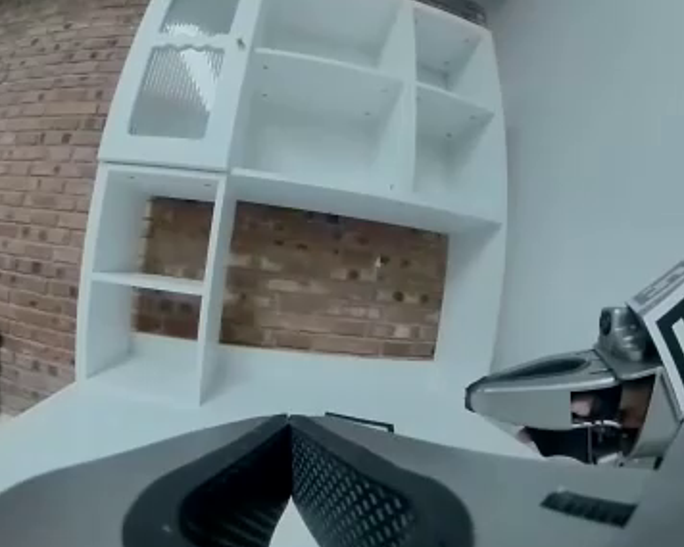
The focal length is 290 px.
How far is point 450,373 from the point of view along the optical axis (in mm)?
871

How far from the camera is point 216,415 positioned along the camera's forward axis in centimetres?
52.0

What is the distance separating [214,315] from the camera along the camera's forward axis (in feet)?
2.094

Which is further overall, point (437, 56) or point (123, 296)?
point (437, 56)

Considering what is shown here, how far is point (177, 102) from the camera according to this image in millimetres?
515

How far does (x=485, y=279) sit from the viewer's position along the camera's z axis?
78.9 centimetres

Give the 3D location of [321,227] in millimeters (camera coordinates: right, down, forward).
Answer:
(-63, -149, 931)

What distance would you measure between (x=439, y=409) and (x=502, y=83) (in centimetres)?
134.0

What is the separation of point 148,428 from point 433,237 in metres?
1.009

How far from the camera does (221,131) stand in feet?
1.746

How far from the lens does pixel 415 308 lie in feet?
3.385

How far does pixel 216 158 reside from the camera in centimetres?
53.1

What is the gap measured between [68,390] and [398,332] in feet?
3.158

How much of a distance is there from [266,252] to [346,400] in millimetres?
494

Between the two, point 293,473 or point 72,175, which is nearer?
point 293,473

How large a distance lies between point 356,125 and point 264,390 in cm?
83.3

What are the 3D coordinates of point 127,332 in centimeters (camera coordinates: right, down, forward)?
(-59.6, 17.5, 67.5)

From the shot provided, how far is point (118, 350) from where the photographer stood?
624 mm

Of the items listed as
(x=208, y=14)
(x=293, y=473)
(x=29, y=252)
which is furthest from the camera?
(x=29, y=252)

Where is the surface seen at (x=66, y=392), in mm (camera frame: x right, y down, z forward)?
(-549, 254, 409)

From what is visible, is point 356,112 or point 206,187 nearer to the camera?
point 206,187

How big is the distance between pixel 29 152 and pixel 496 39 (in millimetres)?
2044

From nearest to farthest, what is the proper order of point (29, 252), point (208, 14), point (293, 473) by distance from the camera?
point (293, 473)
point (208, 14)
point (29, 252)
